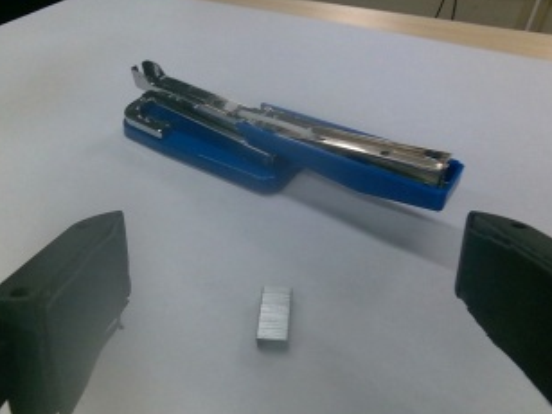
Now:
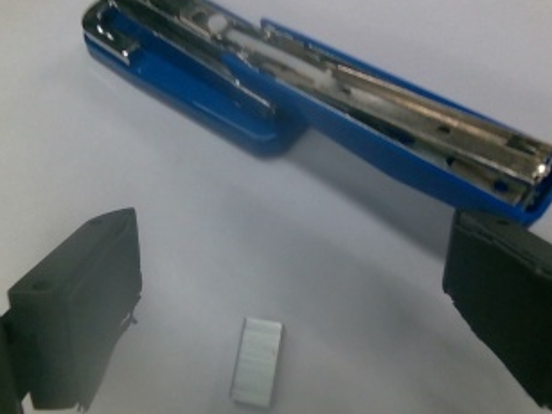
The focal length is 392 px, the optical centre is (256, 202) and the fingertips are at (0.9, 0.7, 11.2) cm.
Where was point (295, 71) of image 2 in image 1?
[287, 129]
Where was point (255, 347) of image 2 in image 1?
[272, 302]
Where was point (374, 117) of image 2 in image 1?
[342, 150]
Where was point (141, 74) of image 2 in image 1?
[169, 144]
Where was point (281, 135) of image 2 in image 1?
[278, 177]
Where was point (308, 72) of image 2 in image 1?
[296, 130]
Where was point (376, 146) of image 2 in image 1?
[343, 167]
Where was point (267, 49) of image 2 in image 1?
[266, 119]
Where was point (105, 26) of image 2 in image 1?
[143, 114]
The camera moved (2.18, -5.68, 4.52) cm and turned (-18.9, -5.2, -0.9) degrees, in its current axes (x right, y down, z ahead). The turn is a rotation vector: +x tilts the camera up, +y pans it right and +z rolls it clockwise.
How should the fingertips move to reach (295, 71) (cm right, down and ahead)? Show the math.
Match in image 1: (287, 129)
Lens distortion: small
Corrected for the turn = (287, 129) rotated by (18.9, 5.2, 0.9) degrees = (332, -20)
Disparity in y = -20 - 71 = -91 px
Pixels from centre = -20 - 202 = -222 px
Depth = (focal length * move down - pixels from centre * move ahead) / disparity = (392 * (-5.68) - (-222) * 4.52) / (-91) = (-2226.56 - (-1003.44)) / (-91) = -1223.12 / (-91) = 13.4 cm
Right of the camera = (x - centre x) * depth / focal length = (295 - 256) * 13.4 / 392 = 1.3 cm
Down from the camera = (y - centre y) * depth / focal length = (71 - 202) * 13.4 / 392 = -4.5 cm
From the fingertips = (right, down, depth) - fingertips = (1.3, -4.5, 13.4) - (0.9, 0.7, 11.2) = (0.4, -5.2, 2.2) cm
Between the fingers? no
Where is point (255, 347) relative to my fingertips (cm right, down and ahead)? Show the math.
Match in image 1: (272, 302)
Lens distortion: small
Corrected for the turn = (272, 302) rotated by (18.9, 5.2, 0.9) degrees = (307, 171)
Disparity in y = 171 - 347 = -176 px
Pixels from centre = 171 - 202 = -31 px
Depth = (focal length * move down - pixels from centre * move ahead) / disparity = (392 * (-5.68) - (-31) * 4.52) / (-176) = (-2226.56 - (-140.12)) / (-176) = -2086.44 / (-176) = 11.9 cm
Right of the camera = (x - centre x) * depth / focal length = (255 - 256) * 11.9 / 392 = 0.0 cm
Down from the camera = (y - centre y) * depth / focal length = (347 - 202) * 11.9 / 392 = 4.4 cm
From the fingertips = (right, down, depth) - fingertips = (0.0, 4.4, 11.9) - (0.9, 0.7, 11.2) = (-0.9, 3.7, 0.7) cm
Between the fingers? no
